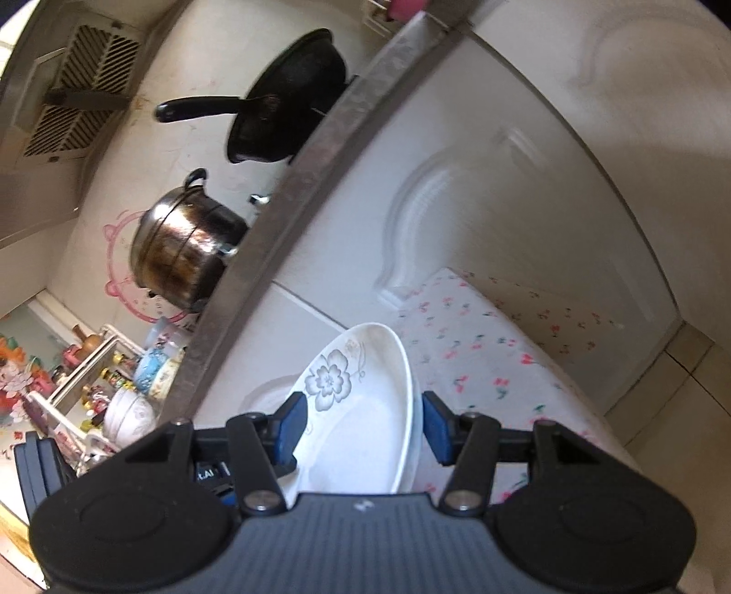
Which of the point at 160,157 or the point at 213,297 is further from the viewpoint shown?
the point at 160,157

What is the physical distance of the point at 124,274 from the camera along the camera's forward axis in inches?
33.82

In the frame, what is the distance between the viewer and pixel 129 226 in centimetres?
79.4

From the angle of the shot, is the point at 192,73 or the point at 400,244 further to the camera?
the point at 192,73

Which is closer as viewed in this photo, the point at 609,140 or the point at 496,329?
the point at 496,329

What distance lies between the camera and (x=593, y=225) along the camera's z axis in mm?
345

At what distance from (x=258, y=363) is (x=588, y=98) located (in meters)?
0.49

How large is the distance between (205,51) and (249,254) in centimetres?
70.7

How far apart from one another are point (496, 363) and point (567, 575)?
0.17 metres

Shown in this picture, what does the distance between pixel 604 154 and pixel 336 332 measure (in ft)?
1.28

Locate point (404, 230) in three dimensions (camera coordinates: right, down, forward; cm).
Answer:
(4.3, -9.5, 35.9)

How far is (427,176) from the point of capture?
0.33 m

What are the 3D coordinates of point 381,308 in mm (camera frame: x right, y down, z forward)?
(20, -12, 401)

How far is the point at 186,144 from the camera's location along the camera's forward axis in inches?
27.80

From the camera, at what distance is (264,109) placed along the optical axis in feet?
1.29

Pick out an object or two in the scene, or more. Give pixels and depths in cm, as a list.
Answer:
- steel pot (182,246): 53.5 cm
- black wok (287,100): 39.7 cm
- cloth (502,365): 19.0 cm

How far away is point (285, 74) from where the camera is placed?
363 millimetres

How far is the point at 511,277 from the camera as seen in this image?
1.238ft
